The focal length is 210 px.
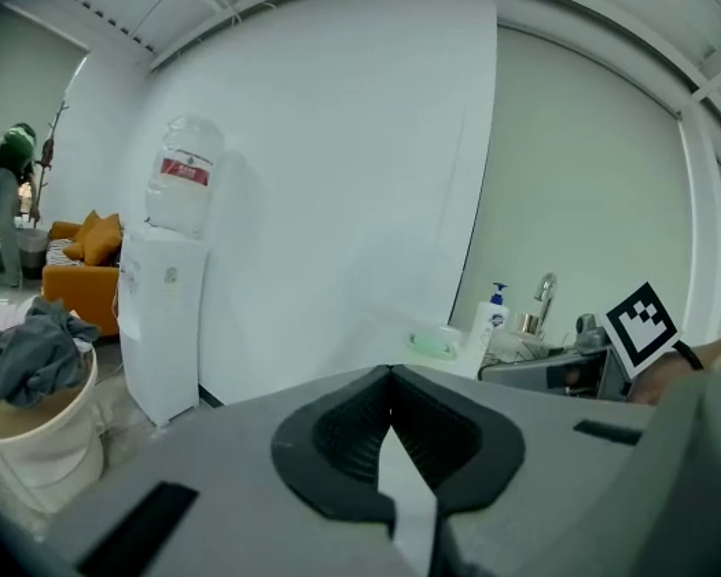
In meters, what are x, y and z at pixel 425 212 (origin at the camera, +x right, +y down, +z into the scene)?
(0.193, -0.229, 0.576)

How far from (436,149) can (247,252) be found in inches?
30.81

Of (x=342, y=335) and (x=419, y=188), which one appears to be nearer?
(x=419, y=188)

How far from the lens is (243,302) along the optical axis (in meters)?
0.793

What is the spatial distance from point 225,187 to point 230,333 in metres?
0.640

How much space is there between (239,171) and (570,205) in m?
1.425

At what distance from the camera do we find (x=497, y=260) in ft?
2.181

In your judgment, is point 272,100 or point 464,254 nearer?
point 464,254

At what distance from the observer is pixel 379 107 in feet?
1.925

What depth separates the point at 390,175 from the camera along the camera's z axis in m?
0.597

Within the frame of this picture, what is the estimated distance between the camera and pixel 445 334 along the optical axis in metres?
0.560

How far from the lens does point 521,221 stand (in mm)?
626

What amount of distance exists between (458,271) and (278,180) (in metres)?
0.725

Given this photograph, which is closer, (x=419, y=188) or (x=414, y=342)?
(x=414, y=342)

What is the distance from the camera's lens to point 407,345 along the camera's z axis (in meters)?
0.509

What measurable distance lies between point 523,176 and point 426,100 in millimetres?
486

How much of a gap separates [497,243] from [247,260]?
0.964 metres

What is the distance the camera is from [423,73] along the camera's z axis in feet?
1.723

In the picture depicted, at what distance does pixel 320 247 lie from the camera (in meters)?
0.681

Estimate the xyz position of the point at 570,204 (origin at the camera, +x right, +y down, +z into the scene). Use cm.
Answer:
(85.0, -32.7, 55.1)

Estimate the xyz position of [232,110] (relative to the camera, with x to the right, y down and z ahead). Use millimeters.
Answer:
(-715, -915, 795)
